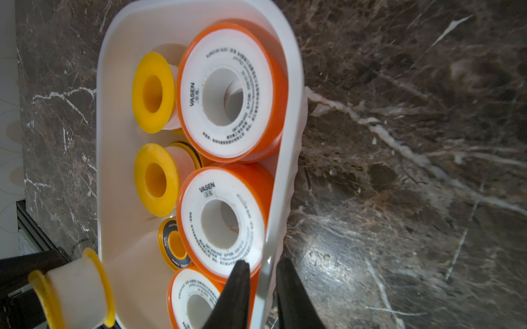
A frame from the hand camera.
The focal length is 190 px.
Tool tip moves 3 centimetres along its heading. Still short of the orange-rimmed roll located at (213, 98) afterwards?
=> Yes.
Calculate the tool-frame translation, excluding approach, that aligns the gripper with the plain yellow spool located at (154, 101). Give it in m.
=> 0.090 to the left and 0.063 up
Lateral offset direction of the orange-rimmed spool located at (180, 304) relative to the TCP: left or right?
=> left
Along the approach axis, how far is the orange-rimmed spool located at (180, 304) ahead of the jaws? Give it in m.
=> 0.021
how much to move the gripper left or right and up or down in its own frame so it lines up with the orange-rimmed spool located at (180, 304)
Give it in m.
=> 0.066 to the left and 0.072 down
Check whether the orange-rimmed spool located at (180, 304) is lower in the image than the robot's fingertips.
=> Yes.
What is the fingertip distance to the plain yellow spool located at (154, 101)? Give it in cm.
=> 14.5
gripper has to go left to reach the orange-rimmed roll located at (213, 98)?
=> Yes.
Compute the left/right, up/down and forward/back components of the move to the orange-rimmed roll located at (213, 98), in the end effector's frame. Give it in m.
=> 0.033 to the left, 0.069 up and 0.061 forward
